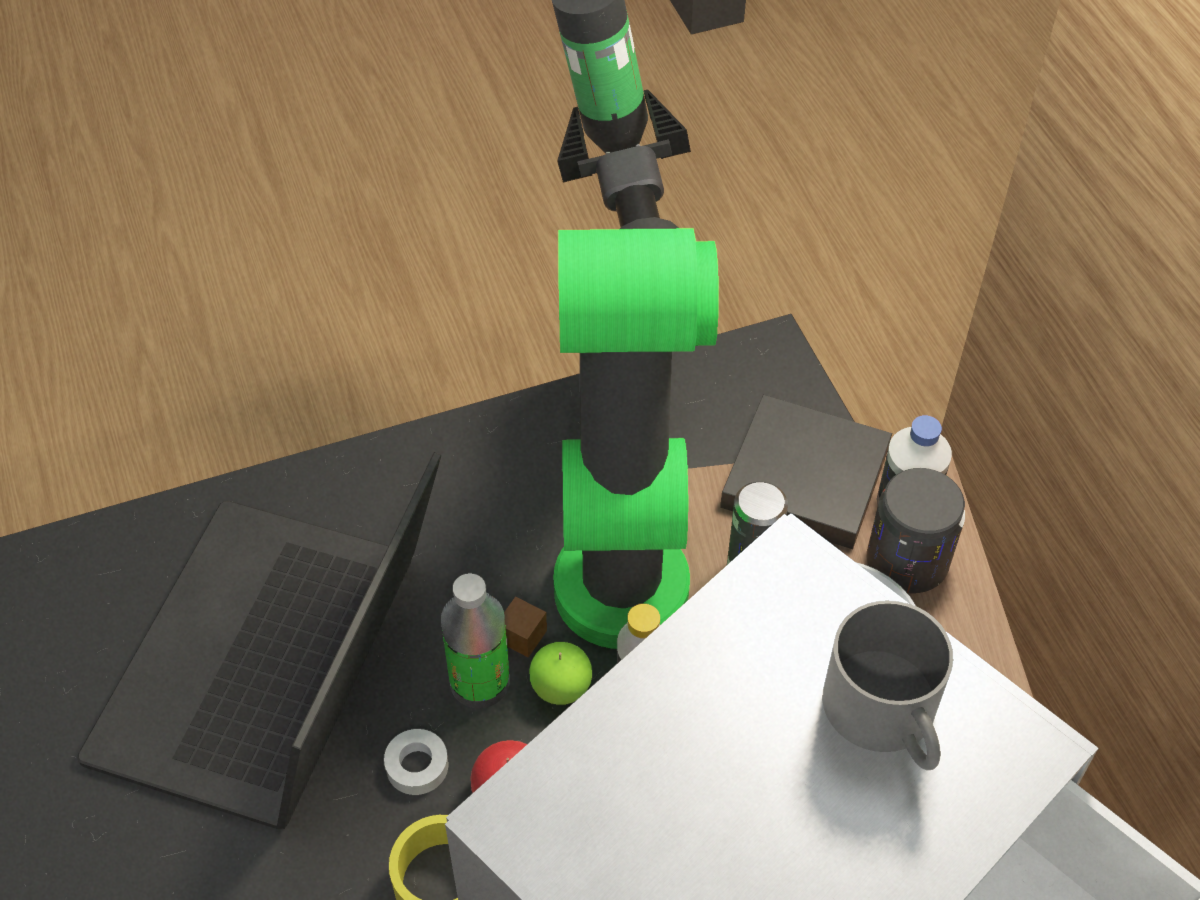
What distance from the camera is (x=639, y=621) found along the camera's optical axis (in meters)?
1.53

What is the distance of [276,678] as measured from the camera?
1.64 m

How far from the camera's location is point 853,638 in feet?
4.15

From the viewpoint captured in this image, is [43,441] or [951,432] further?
[43,441]

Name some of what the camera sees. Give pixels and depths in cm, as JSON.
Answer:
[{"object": "box", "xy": [812, 466], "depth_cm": 177.2}, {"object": "jar", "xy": [917, 529], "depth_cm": 162.3}]

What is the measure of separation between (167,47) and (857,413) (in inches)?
65.06

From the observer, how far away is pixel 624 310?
1373 mm

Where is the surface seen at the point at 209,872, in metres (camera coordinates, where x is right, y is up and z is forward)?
(-0.364, -0.393, 1.529)

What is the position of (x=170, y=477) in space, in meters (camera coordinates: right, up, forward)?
(-0.720, -0.046, 2.753)

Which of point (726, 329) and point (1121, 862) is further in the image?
point (726, 329)

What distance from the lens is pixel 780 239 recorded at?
308.8 cm

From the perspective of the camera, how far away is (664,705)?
1268mm

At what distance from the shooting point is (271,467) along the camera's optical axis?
1808mm

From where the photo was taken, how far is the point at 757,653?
1.30 meters

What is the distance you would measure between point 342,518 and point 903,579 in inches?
23.52

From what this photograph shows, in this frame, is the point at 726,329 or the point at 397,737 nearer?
the point at 397,737

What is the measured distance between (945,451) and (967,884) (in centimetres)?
60.6

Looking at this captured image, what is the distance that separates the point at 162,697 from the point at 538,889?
1.952 ft
